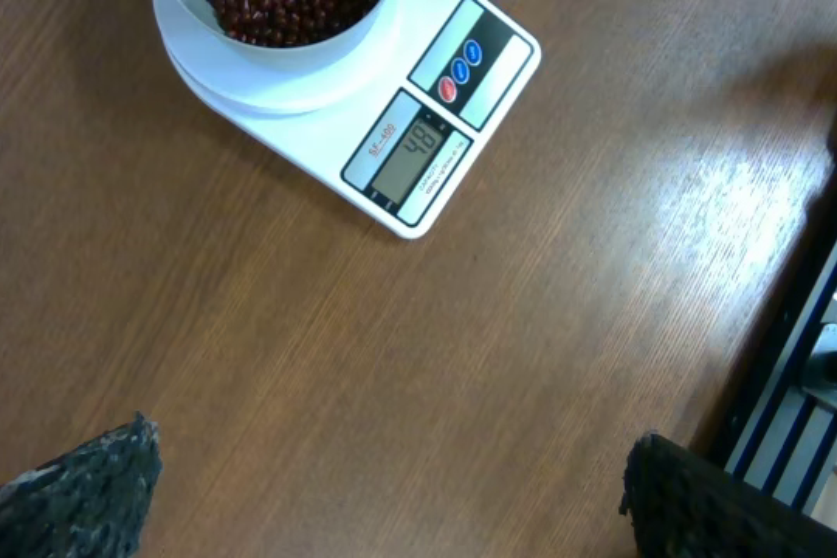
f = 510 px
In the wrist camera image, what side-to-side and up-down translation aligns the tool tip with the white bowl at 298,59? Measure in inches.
Shift 2.0 inches to the left and 2.4 inches up.

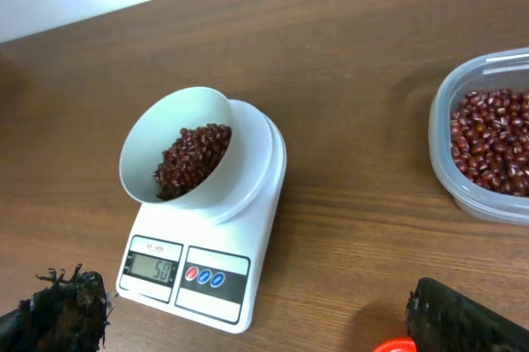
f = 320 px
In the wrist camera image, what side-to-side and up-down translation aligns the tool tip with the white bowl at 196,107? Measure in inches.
Shift 2.6 inches to the left and 0.1 inches up.

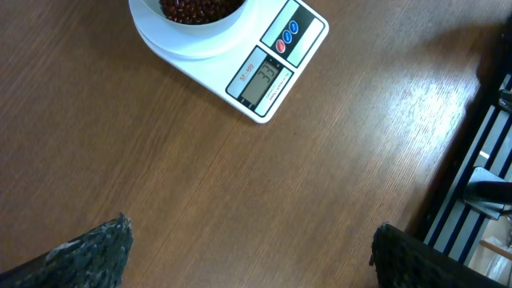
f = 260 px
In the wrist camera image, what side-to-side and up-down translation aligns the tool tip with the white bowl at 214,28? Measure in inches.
Shift 1.6 inches to the left and 2.5 inches up.

